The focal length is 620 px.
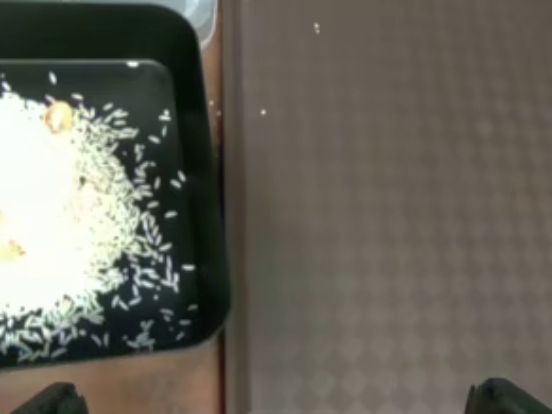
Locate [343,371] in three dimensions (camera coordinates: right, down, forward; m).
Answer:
(0.035, 0.086, 0.323)

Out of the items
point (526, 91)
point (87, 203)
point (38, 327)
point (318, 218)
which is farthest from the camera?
point (526, 91)

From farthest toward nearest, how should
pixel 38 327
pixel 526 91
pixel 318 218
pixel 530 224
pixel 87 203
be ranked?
pixel 526 91 > pixel 530 224 > pixel 318 218 > pixel 87 203 > pixel 38 327

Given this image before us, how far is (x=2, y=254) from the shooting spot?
299 mm

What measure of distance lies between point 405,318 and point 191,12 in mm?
215

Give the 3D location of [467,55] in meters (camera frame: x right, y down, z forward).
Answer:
(0.133, -0.105, 0.423)

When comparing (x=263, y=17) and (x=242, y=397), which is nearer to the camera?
(x=242, y=397)

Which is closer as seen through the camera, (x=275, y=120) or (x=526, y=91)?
(x=275, y=120)

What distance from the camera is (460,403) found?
13.06 inches

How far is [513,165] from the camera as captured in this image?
0.40 meters

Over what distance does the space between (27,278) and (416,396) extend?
20.8cm

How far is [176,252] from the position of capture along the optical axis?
1.062 ft

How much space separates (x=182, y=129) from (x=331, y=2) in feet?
0.47

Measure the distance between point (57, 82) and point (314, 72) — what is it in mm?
154

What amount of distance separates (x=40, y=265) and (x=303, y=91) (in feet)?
0.60

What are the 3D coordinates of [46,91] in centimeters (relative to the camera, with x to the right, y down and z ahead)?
(-12.7, -6.4, 33.7)

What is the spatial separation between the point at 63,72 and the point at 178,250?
12.2 centimetres

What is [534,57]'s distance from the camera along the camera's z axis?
0.44 meters

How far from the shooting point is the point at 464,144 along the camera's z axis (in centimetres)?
39.4

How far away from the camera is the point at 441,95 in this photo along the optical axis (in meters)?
0.40

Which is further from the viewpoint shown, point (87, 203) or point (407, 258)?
point (407, 258)

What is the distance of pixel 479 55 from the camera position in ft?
1.40

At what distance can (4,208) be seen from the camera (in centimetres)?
30.6
